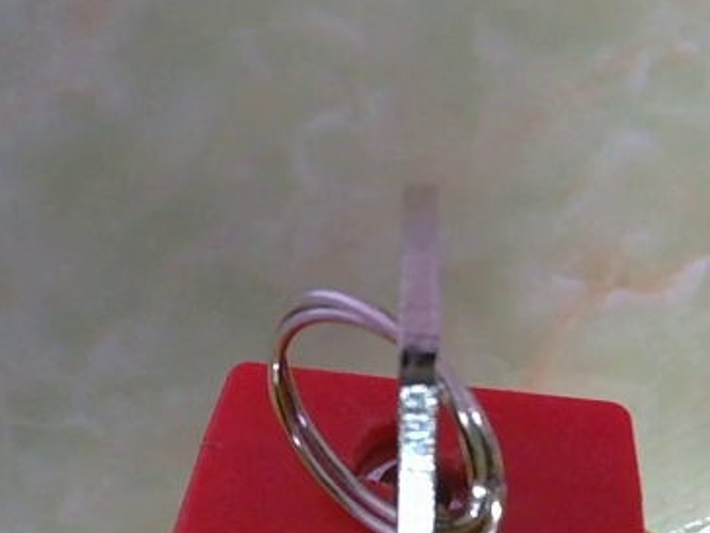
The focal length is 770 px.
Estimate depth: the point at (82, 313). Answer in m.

Approximately 0.17 meters.

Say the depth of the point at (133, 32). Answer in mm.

Around 161 millimeters.

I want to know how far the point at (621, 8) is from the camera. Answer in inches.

That's 6 inches.

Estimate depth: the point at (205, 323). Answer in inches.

6 inches from the camera.

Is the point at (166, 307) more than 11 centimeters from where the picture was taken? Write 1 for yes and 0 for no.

1

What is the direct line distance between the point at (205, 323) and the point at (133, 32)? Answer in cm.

~6 centimeters

